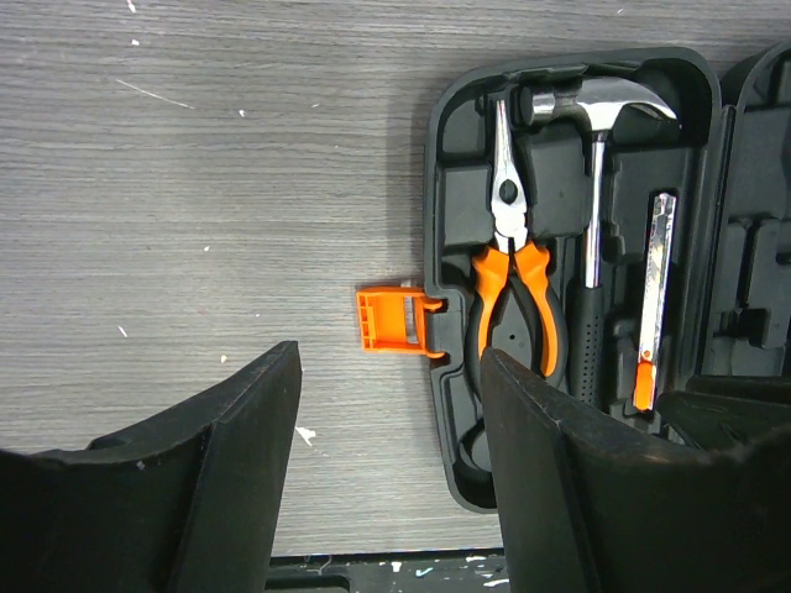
[request] Reading the image line by line, starting at the top like a page of text, which of the orange-handled pliers at (509, 203) or the hammer at (595, 101) comes earlier? Return JSON.
[reply] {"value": "the hammer"}
[request] If the wrist camera were aimed at the flipped-out orange latch at (380, 303), which way should it pan to aim at the hammer at (595, 101), left or right? Return JSON.
[reply] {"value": "right"}
[request] If a detector's box slid from the flipped-out orange latch at (380, 303) onto the hammer at (595, 101) by mistake, did it slide right or left? Return JSON.
[reply] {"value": "right"}
[request] If the picture loses rows of pixels from its top, does the orange-handled pliers at (509, 203) outlast the flipped-out orange latch at (380, 303)? Return JSON.
[reply] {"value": "no"}
